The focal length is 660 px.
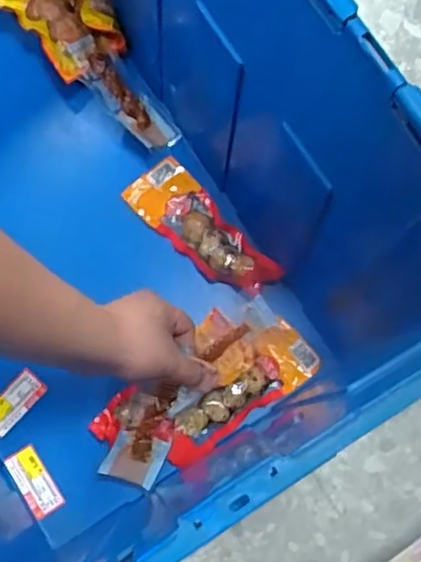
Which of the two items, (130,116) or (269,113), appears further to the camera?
(130,116)

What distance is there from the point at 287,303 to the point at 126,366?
0.23 metres

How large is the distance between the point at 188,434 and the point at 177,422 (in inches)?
0.60

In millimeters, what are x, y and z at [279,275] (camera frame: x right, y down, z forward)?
(67, -5, 645)

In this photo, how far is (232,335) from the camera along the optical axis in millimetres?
591

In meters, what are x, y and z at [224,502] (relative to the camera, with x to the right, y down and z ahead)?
(0.007, 0.114, 0.331)

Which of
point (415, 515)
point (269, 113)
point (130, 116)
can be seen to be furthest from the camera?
point (415, 515)

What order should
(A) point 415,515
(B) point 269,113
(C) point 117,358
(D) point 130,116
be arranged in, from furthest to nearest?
1. (A) point 415,515
2. (D) point 130,116
3. (B) point 269,113
4. (C) point 117,358

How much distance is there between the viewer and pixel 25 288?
1.300ft

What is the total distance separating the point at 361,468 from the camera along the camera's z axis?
109.1 cm

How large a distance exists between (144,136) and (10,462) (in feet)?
1.14

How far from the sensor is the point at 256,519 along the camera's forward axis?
3.520 feet

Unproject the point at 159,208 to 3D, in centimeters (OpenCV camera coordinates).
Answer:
(-5.1, -7.2, 67.4)

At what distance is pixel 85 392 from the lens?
24.59 inches

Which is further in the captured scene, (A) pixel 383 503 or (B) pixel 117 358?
(A) pixel 383 503

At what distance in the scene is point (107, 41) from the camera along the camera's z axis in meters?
0.70

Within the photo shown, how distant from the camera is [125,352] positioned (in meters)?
0.47

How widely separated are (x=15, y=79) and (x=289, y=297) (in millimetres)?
374

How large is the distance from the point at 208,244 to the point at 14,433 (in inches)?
10.24

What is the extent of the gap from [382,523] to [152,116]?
2.486ft

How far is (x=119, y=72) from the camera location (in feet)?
2.35

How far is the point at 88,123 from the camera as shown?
71.1cm

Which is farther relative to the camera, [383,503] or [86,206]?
[383,503]
